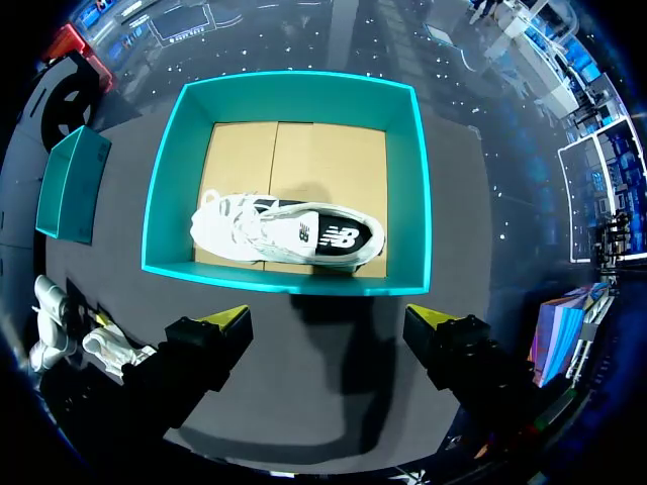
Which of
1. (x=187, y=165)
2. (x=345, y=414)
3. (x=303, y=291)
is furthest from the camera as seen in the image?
(x=345, y=414)

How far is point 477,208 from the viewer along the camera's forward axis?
1.310 feet

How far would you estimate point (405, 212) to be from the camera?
0.970ft

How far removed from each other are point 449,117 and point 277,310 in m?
0.582

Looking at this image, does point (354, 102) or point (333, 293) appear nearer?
point (333, 293)

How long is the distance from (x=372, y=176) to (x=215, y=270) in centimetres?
30.7

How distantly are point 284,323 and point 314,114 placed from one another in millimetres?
379

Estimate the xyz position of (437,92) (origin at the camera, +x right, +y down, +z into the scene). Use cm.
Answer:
(29.0, -37.4, 42.5)

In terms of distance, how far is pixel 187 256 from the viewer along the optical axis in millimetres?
324

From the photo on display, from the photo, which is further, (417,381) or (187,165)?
(417,381)

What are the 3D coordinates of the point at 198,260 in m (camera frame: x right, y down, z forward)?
(-0.237, 0.050, 0.340)

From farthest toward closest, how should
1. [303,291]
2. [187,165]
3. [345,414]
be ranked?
[345,414] > [187,165] > [303,291]

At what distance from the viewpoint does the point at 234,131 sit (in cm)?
36.6

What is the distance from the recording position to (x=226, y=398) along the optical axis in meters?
0.316

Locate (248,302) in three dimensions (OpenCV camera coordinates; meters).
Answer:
(-0.140, 0.122, 0.344)

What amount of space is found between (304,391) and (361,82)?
545 mm

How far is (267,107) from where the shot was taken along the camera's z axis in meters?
0.327

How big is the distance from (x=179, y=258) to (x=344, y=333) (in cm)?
31.5

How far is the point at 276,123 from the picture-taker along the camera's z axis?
37.2 centimetres

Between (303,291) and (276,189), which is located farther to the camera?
(276,189)

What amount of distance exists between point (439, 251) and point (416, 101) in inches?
10.92

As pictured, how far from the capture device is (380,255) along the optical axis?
14.34 inches

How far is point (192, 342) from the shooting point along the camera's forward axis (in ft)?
0.199
